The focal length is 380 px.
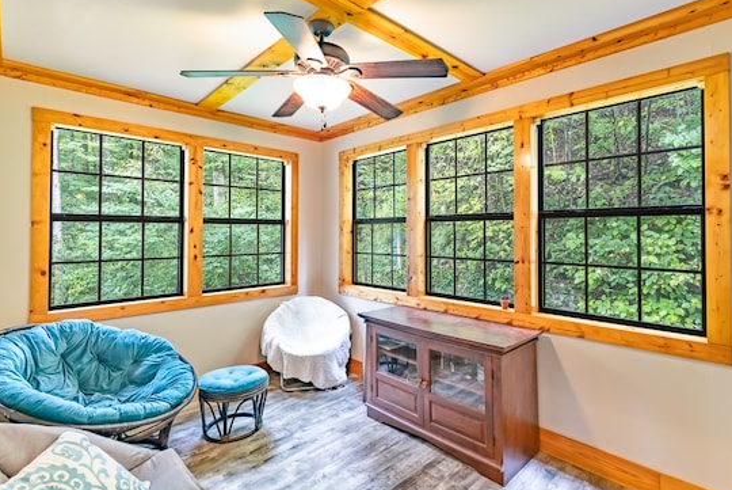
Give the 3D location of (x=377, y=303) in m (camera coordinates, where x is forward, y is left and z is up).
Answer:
(3.97, -0.13, -0.60)

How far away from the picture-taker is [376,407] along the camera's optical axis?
3.16 metres

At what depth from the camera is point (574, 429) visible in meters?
2.49

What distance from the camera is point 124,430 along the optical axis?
212 cm

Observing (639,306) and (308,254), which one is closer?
(639,306)

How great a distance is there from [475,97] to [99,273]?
3.49 metres

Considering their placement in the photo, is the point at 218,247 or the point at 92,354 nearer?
the point at 92,354

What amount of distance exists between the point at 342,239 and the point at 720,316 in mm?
3303

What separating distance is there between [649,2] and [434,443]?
118 inches

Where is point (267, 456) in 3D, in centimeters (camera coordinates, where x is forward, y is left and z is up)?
(267, 65, -142)

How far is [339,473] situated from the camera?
248cm

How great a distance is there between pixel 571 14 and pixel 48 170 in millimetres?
3760

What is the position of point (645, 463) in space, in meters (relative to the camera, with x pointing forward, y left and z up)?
(2.20, -1.66, -1.29)

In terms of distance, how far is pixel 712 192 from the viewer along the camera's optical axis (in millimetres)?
1911

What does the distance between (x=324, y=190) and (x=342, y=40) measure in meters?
2.45

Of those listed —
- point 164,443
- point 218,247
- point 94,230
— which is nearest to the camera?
point 164,443

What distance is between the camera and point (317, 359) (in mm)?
3652

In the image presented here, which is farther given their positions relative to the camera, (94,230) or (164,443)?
(94,230)

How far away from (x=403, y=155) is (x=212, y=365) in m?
2.78

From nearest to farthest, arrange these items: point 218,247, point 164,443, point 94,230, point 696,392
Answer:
1. point 696,392
2. point 164,443
3. point 94,230
4. point 218,247

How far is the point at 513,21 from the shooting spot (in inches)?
81.3

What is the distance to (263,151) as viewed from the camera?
4.17m

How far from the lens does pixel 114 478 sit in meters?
1.51
